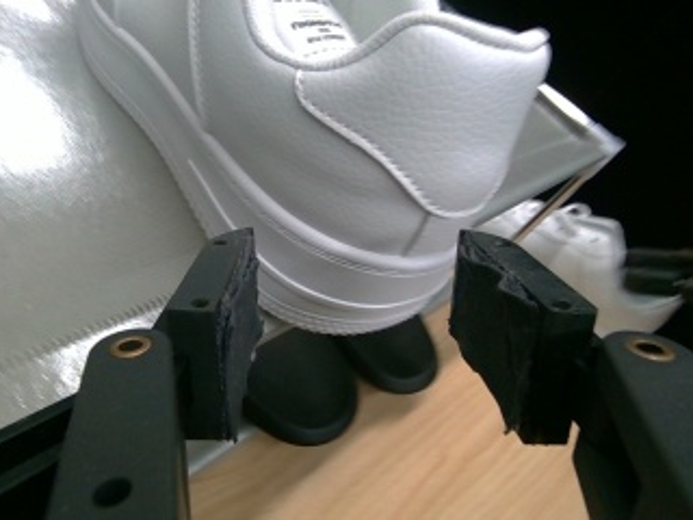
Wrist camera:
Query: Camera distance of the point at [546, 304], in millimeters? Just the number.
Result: 80
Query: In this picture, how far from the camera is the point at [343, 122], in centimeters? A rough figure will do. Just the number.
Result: 12
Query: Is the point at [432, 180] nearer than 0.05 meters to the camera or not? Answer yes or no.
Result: No.
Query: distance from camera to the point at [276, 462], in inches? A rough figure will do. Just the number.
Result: 13
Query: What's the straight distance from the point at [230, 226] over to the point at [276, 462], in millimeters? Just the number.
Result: 229
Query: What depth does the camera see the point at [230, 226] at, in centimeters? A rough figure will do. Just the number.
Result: 16
